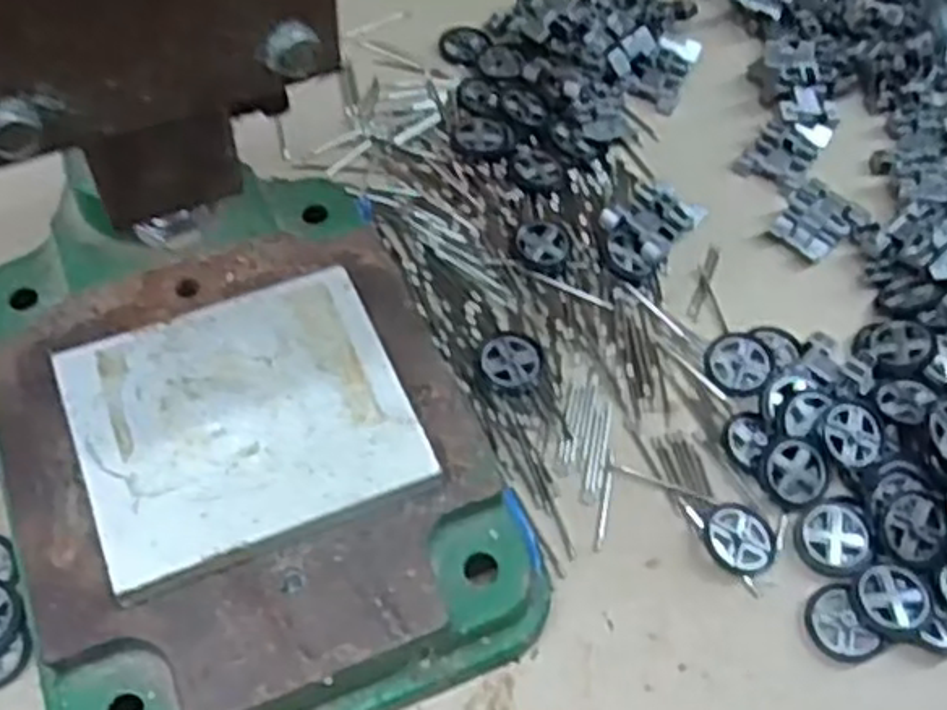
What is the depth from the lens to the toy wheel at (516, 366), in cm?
40.2
